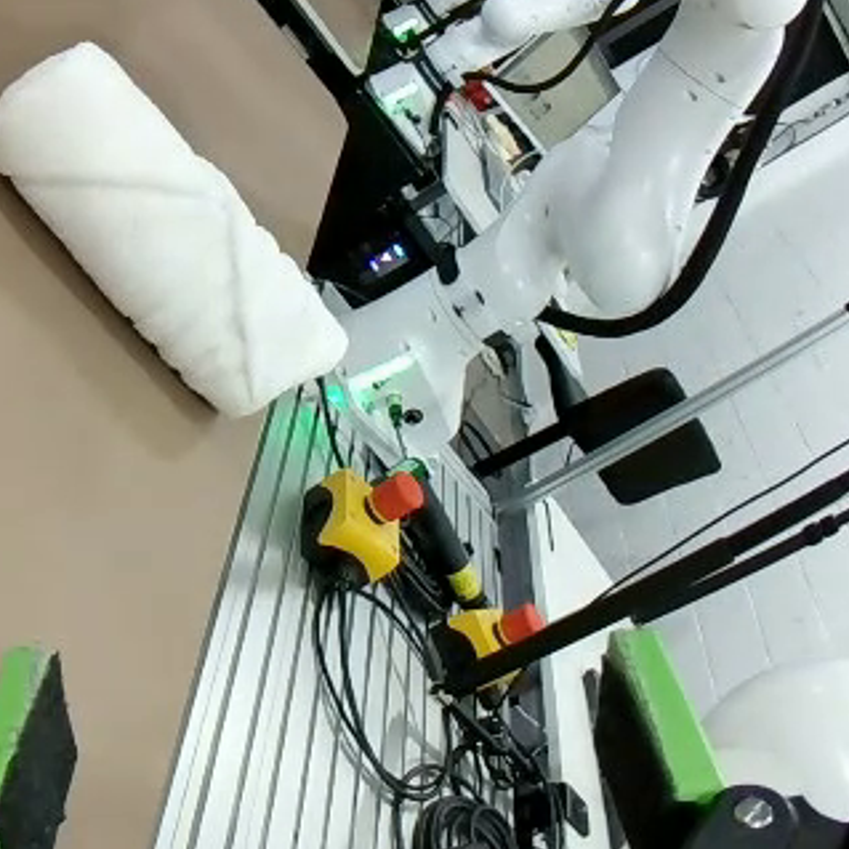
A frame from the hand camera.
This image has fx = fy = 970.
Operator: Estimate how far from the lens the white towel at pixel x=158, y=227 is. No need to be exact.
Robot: 46 cm
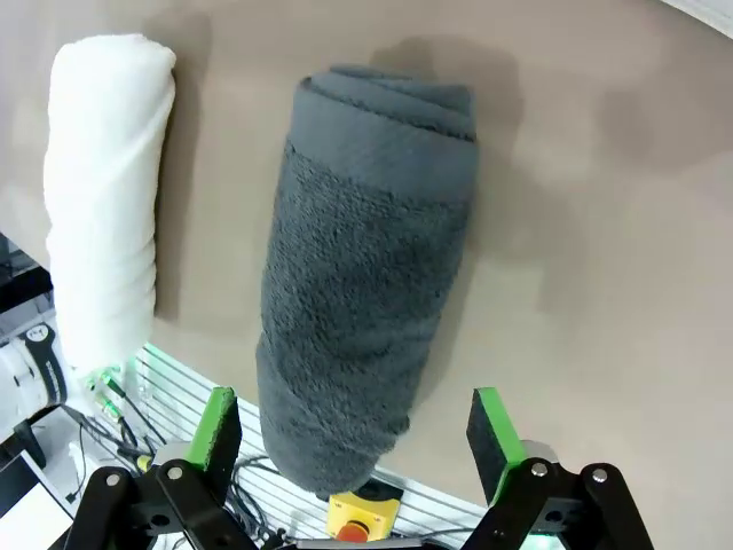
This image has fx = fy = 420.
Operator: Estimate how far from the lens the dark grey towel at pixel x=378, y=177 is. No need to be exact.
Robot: 12 cm
